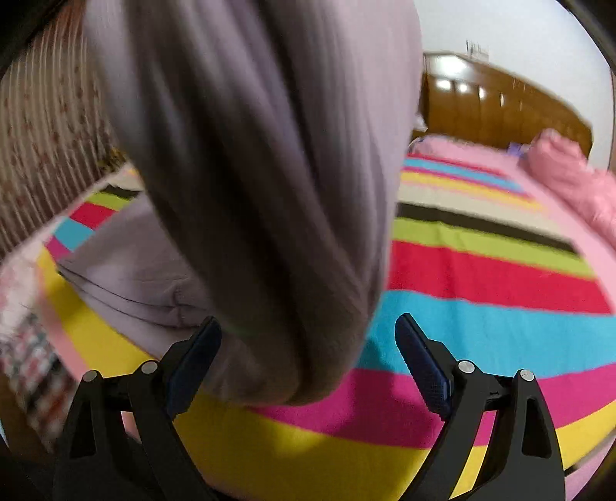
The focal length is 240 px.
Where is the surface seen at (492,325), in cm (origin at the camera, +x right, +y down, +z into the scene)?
(12.7, 4.8, 12.5)

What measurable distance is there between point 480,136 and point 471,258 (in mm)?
1418

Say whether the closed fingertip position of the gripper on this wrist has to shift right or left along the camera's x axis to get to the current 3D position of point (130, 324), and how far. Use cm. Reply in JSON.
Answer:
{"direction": "left", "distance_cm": 15.4}

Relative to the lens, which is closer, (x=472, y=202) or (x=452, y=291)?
(x=452, y=291)

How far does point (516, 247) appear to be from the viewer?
0.186 meters

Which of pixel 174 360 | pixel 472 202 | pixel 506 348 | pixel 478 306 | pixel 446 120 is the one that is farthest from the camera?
pixel 446 120

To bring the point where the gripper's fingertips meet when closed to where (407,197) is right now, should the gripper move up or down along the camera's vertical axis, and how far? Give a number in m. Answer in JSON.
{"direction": "up", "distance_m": 0.110}

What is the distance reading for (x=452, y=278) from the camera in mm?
164

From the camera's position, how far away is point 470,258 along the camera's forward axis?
180 mm

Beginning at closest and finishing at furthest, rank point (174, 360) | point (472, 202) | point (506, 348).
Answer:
point (174, 360)
point (506, 348)
point (472, 202)

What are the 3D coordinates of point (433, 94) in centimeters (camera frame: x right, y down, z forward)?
(70.2, -92.4, 100.2)

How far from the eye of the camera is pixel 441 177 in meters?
0.340

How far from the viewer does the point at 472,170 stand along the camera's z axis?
0.386 meters

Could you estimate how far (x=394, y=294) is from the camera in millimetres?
159

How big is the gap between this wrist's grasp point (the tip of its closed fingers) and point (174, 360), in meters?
0.078

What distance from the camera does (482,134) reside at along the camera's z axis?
1.018 metres

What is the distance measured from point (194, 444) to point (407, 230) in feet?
0.801

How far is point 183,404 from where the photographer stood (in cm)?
6.4

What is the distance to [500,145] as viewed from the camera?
3.302ft

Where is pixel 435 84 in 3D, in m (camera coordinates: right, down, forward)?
(0.719, -0.986, 0.968)

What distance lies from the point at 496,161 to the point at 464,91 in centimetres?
54.9

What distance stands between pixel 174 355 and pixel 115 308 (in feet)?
0.515

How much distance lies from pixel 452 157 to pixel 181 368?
1025 millimetres

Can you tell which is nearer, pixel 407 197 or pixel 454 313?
pixel 454 313

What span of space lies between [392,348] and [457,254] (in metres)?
0.114

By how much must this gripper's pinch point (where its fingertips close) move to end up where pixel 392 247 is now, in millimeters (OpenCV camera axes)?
(70, -44, 70)

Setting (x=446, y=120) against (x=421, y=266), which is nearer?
(x=421, y=266)
